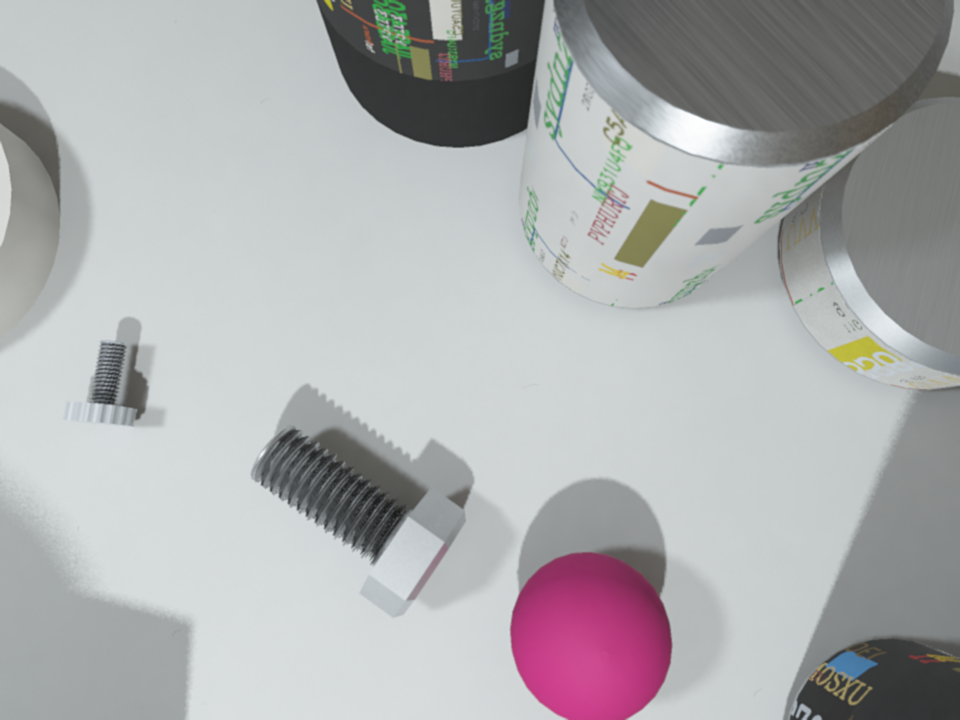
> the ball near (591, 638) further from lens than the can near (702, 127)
yes
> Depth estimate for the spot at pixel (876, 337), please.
7.5 in
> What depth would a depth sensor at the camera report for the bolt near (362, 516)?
7.4 in
